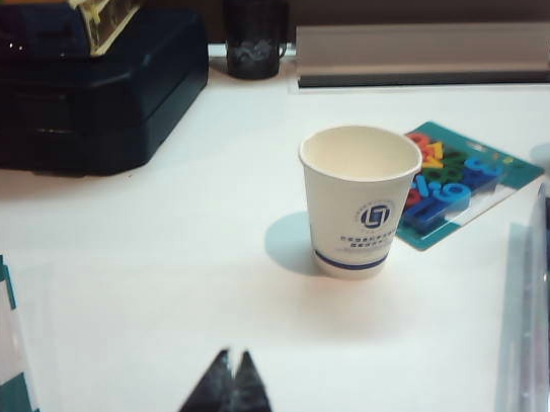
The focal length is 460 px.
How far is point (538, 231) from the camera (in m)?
0.296
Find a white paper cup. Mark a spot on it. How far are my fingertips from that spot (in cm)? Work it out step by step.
Where the fingertips would meet: pixel (233, 369), depth: about 9.5 cm
White paper cup: pixel (361, 169), depth: about 32.3 cm
Ahead = object depth - fingertip depth = 32.3 - 9.5 = 22.8 cm
Right of the fingertips: about 6.8 cm
Down from the fingertips: about -4.9 cm
Distance = sqrt(ahead^2 + right^2 + down^2) = sqrt(22.8^2 + 6.8^2 + (-4.9)^2) = 24.3 cm
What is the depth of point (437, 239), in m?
0.343
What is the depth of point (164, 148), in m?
0.469
